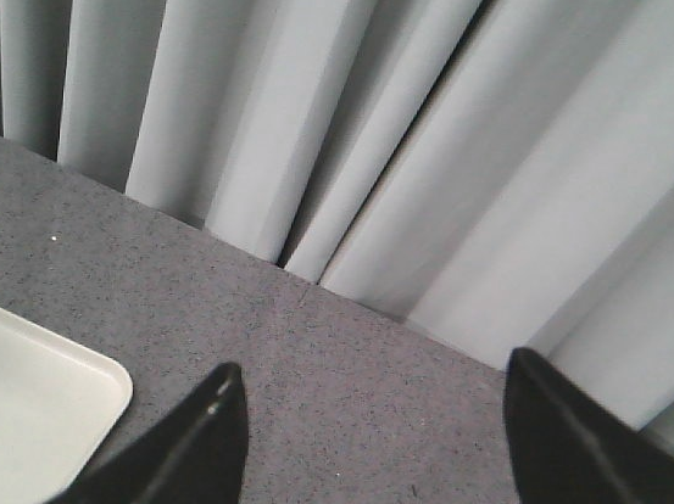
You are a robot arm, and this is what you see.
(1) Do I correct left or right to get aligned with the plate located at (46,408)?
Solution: left
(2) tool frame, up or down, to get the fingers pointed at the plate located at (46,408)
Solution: down
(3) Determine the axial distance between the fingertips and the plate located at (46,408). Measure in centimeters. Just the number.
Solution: 28.6
